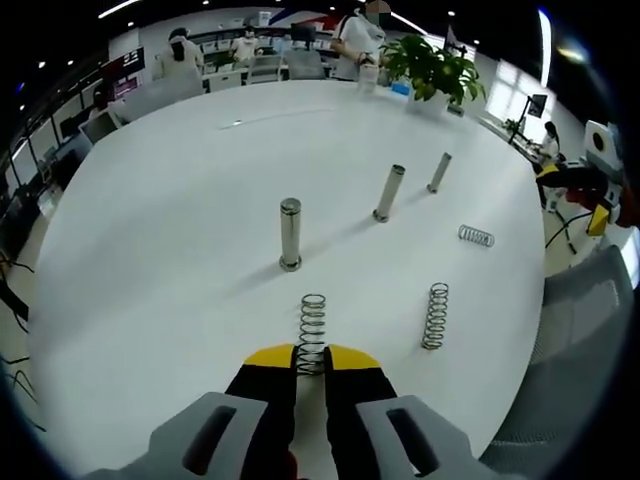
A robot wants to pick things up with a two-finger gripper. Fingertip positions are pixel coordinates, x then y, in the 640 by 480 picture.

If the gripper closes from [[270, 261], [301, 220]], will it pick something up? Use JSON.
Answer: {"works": true}

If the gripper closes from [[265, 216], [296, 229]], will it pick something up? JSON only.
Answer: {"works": false, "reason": "finger_hits_object"}

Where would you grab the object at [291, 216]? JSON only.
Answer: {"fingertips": [[250, 243], [330, 238]]}

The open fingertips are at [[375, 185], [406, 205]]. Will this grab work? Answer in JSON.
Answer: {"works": true}

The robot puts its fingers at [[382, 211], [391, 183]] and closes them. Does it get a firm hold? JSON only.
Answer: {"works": true}

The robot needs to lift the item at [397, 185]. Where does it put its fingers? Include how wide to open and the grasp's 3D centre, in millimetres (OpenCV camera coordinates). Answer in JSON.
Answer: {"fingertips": [[370, 189], [406, 202]], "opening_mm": 34, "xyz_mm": [67, -49, 177]}

